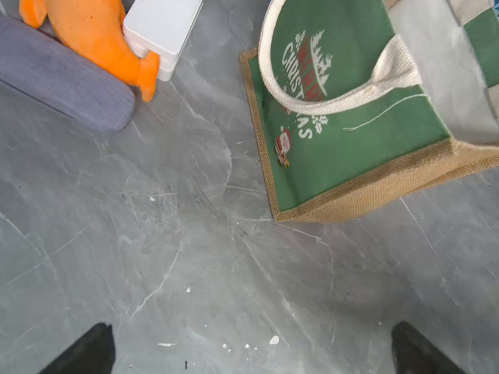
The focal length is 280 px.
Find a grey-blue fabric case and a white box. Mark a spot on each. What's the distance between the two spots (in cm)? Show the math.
Grey-blue fabric case: pixel (6, 50), depth ≈ 27.1 cm
White box: pixel (159, 21), depth ≈ 33.8 cm
Difference across the image ≈ 13.6 cm
Depth difference = 33.8 - 27.1 = 6.7 cm
Distance = sqrt(difference across the image^2 + depth difference^2) = sqrt(13.6^2 + 6.7^2) = 15.2 cm
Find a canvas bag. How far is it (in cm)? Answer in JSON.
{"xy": [393, 103], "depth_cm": 22.0}
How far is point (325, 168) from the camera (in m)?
0.31
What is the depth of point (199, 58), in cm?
41.3
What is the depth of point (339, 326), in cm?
38.1
